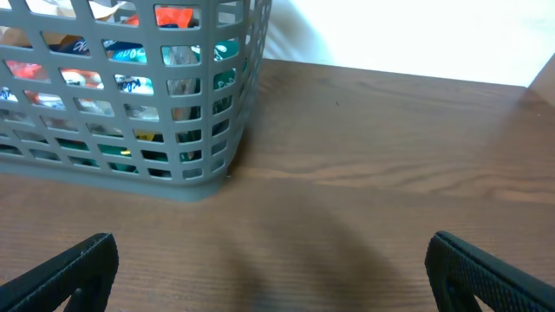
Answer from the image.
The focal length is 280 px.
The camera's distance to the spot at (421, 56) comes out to 587mm.
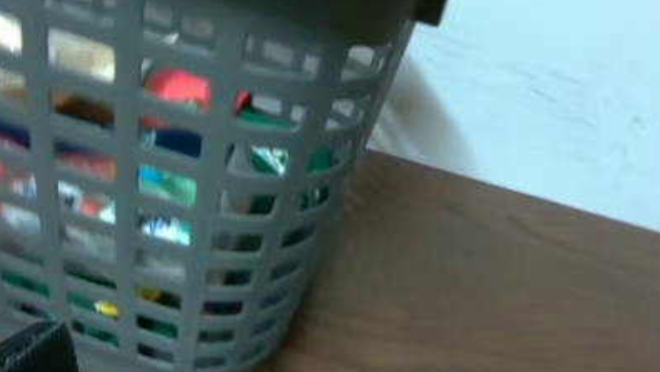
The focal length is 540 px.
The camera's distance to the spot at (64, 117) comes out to 223mm.
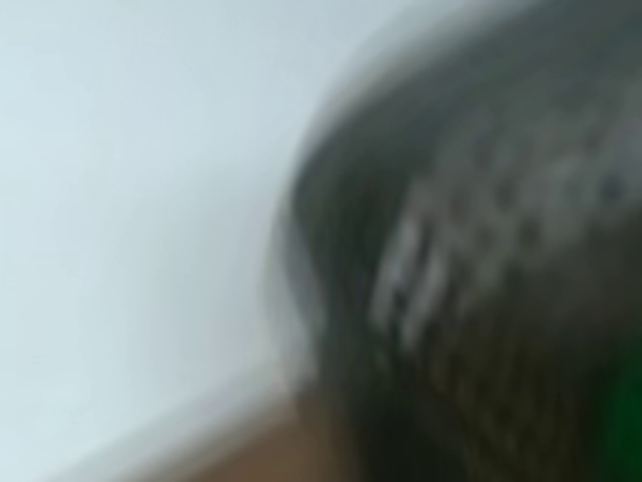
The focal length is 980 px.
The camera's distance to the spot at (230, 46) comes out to 490mm.
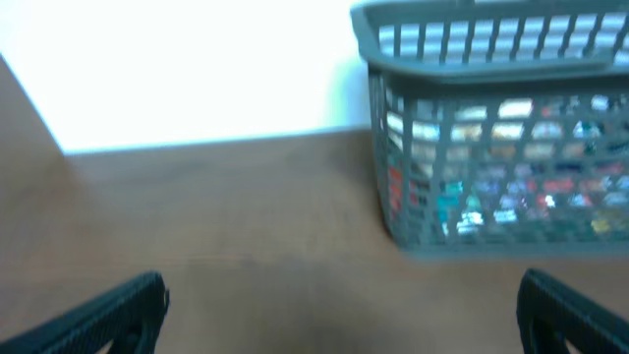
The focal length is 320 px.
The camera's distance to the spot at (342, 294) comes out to 403mm.
